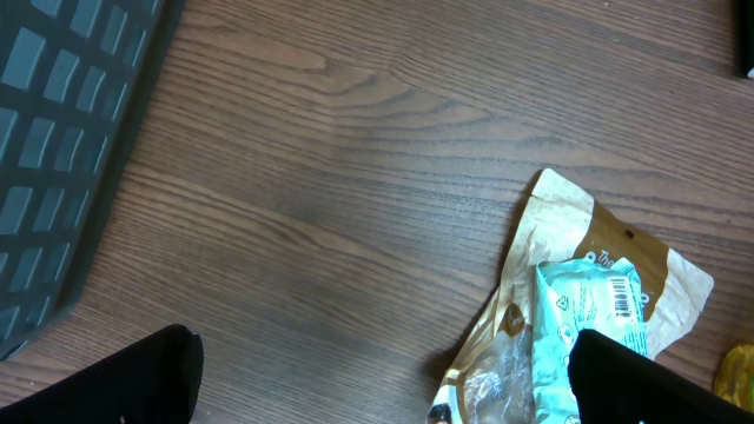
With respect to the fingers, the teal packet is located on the right.
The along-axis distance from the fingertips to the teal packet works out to 4.8 inches.
